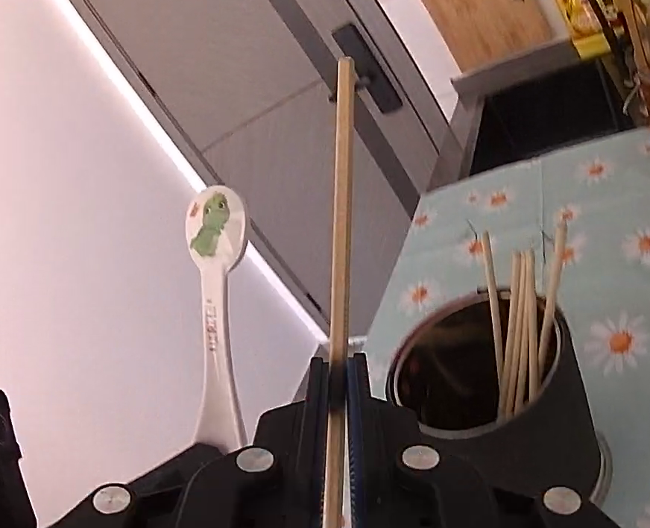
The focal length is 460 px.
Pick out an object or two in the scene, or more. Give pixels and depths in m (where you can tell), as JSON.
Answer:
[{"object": "black tap", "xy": [595, 4], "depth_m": 0.694}, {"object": "holder", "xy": [517, 420], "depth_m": 0.191}, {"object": "single wooden chopstick", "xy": [340, 240]}]

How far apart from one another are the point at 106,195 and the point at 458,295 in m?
1.287

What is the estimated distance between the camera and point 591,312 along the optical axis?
391 millimetres

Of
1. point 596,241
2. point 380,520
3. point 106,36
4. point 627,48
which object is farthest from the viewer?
point 106,36

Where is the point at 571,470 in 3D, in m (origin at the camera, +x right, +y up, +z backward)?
(0.148, -0.126, -0.227)

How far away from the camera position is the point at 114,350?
4.431 ft

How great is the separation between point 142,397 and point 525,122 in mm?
1400

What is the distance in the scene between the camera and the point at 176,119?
1.539m

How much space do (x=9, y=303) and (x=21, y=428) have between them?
0.370m

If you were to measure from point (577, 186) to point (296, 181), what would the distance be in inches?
43.86

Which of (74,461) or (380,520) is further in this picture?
(74,461)

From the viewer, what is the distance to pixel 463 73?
106.3 cm

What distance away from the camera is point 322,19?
1127 millimetres

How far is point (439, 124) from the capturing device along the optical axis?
47.89 inches

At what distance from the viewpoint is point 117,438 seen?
1.289 metres

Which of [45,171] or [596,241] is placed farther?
[45,171]

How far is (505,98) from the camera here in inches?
38.62

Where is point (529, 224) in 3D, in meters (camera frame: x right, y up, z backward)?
(0.266, 0.051, -0.553)
